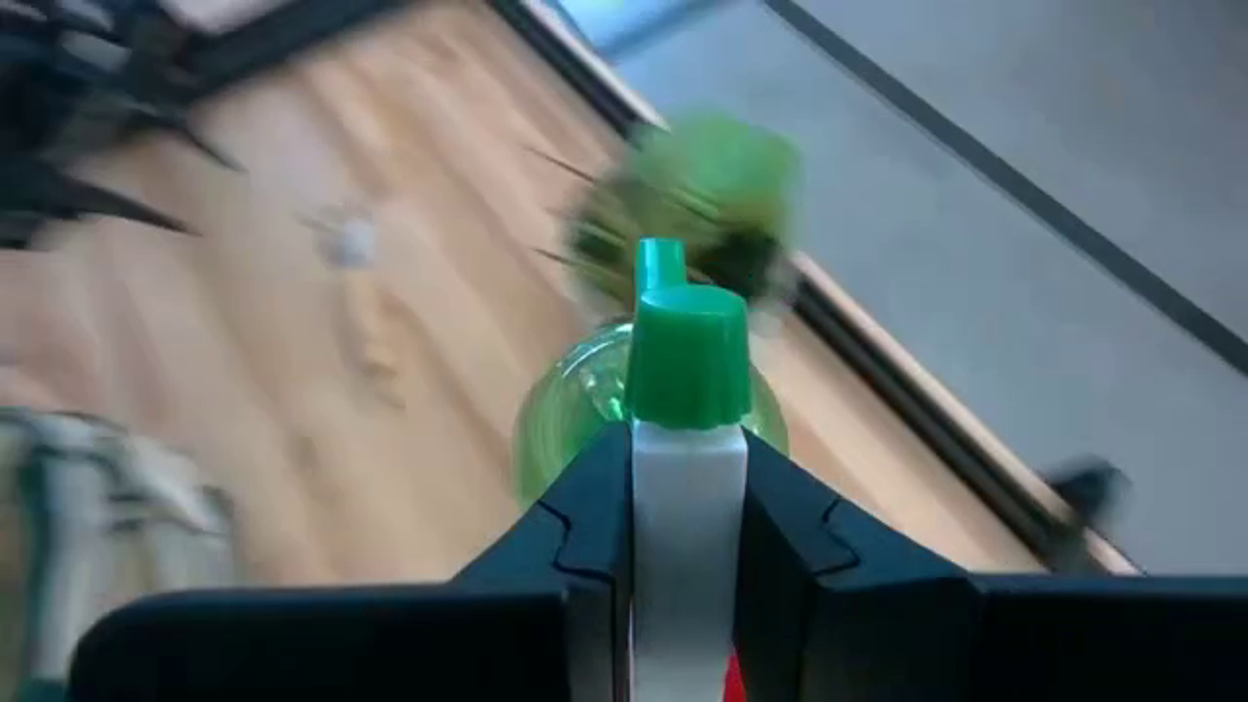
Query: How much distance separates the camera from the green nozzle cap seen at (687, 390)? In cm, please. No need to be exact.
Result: 8
